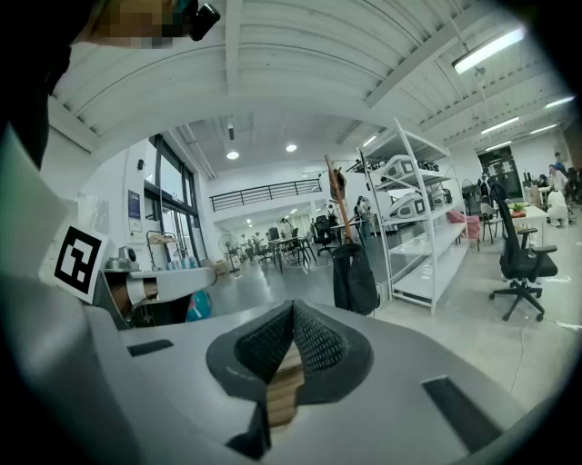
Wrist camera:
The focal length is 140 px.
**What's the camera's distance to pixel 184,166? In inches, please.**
163.9 in from the camera.

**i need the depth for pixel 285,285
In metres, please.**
It's roughly 2.491 m from the lens.

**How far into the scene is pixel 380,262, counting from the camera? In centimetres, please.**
About 218.4 cm.

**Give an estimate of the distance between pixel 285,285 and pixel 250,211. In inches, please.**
Best guess: 185.7 in.

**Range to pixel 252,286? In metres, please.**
Around 2.847 m.

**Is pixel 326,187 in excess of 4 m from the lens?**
yes

